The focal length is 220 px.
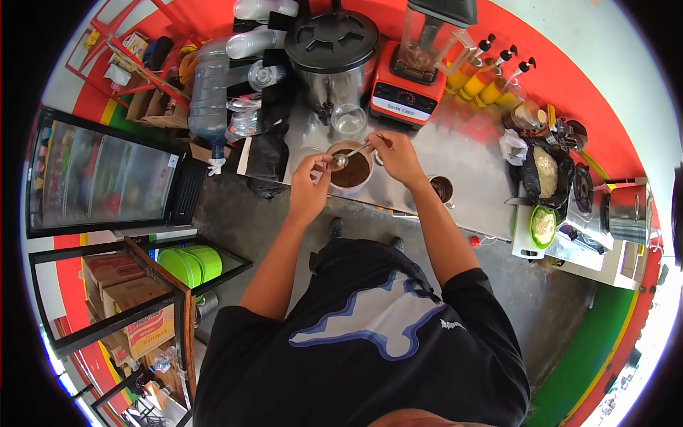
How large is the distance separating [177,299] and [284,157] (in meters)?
0.735

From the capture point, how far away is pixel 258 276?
14.02 inches

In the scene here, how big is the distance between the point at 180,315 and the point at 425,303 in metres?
0.962

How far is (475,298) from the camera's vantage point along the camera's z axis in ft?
0.969

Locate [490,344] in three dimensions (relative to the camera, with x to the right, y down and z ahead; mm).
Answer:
(190, 179, 222)

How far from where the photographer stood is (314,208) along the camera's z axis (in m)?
0.410

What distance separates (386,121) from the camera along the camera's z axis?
644mm

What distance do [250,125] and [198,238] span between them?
1402 millimetres

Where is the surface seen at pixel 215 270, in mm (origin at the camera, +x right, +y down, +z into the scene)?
(-996, 382, 1290)

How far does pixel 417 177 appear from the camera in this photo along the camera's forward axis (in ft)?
1.278

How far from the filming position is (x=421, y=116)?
55.0 centimetres

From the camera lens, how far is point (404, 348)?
201 mm

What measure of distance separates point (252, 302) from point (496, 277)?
67.44 inches

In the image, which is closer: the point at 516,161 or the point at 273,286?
the point at 273,286

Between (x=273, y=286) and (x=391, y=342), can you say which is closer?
(x=391, y=342)

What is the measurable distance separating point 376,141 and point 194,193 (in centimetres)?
151.8

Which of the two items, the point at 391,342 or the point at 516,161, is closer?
the point at 391,342

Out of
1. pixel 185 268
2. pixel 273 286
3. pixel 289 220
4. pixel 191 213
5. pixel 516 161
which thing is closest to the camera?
pixel 273 286

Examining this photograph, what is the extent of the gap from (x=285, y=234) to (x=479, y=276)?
36.4cm

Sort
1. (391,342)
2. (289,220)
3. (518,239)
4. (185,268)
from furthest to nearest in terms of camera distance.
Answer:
(185,268), (518,239), (289,220), (391,342)

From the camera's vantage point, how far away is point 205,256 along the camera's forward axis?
1.239 m

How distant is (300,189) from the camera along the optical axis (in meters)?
0.405

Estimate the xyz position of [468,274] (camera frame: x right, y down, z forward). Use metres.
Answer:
(0.208, 0.106, 0.353)
